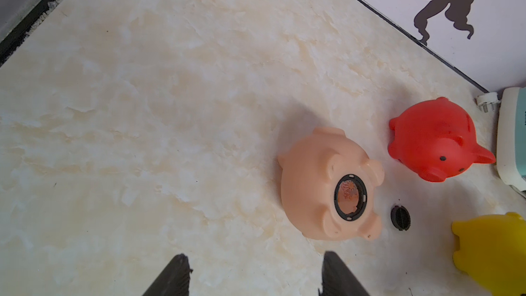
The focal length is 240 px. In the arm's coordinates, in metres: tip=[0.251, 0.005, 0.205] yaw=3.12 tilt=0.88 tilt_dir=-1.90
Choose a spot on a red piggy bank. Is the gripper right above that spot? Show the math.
Red piggy bank: pixel (434, 146)
Spot straight below the gripper: (193, 242)
Offset right in the image ≈ 0.315 m
Offset up in the image ≈ 0.114 m
Image right, in the arm's axes = (cos(yaw), sin(yaw)) = (cos(3.12), sin(3.12)) = (-1.000, 0.022)
Image up, in the arm's axes = (-sin(yaw), cos(yaw)) = (-0.022, -1.000)
Move = offset right * image right + offset up * image up = 0.315 * (-1.000, 0.022) + 0.114 * (-0.022, -1.000) = (-0.318, -0.107) m
Target = tip + move = (0.251, 0.005) + (-0.318, -0.107) = (-0.067, -0.102) m
Length of the move = sqrt((-0.318)^2 + (-0.107)^2) = 0.336 m
Lined up (within 0.02 m)? 0.336 >= 0.02, so no
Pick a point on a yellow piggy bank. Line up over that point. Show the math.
Yellow piggy bank: pixel (506, 256)
Spot straight below the gripper: (193, 242)
Offset right in the image ≈ 0.424 m
Offset up in the image ≈ -0.023 m
Image right, in the arm's axes = (cos(yaw), sin(yaw)) = (cos(3.12), sin(3.12)) = (-1.000, 0.022)
Image up, in the arm's axes = (-sin(yaw), cos(yaw)) = (-0.022, -1.000)
Move = offset right * image right + offset up * image up = 0.424 * (-1.000, 0.022) + (-0.023) * (-0.022, -1.000) = (-0.423, 0.032) m
Target = tip + move = (0.251, 0.005) + (-0.423, 0.032) = (-0.172, 0.037) m
Length of the move = sqrt((-0.423)^2 + 0.032^2) = 0.424 m
Lined up to begin with (within 0.02 m)? 0.424 >= 0.02, so no
